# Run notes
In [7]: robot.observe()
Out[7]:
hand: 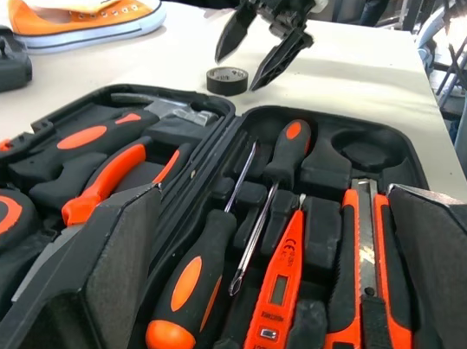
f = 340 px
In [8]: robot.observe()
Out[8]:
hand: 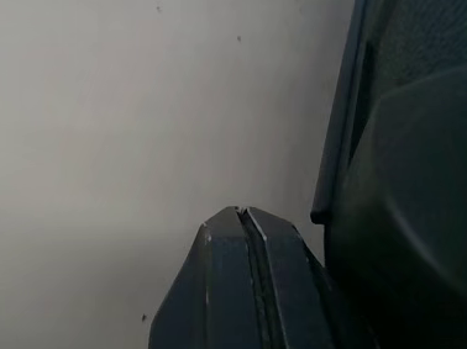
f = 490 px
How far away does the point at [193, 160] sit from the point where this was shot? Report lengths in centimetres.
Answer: 13.1 cm.
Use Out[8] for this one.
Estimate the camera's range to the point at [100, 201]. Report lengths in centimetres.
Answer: 12.2 cm.
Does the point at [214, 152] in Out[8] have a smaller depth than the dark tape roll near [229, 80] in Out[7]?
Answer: Yes.
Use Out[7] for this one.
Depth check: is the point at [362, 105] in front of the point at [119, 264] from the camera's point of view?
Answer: No.
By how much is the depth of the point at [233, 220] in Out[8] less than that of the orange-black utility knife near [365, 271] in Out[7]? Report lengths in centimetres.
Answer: 8.9 cm.
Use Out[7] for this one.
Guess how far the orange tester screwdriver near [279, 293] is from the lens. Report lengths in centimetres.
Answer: 16.0 cm.
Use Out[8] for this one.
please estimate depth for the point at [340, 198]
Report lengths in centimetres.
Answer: 8.0 cm.
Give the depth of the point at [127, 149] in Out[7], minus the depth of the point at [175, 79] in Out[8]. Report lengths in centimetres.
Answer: 10.0 cm.
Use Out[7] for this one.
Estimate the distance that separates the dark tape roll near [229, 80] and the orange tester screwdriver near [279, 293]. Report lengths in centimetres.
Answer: 29.0 cm.
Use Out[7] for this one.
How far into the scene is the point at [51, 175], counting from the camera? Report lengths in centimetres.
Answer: 23.1 cm.
